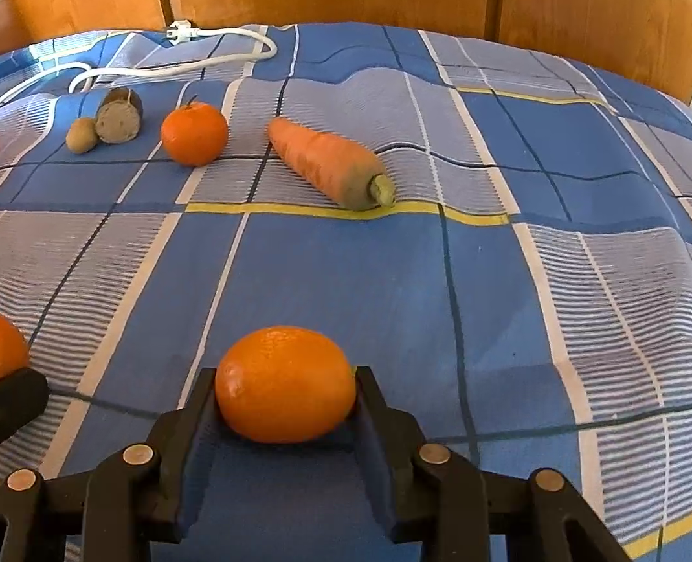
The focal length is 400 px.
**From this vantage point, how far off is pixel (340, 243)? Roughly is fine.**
Around 7 inches

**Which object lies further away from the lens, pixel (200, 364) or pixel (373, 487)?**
Pixel (200, 364)

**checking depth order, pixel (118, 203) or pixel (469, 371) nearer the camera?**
Pixel (469, 371)

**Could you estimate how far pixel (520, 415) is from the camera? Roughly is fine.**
Around 5 inches

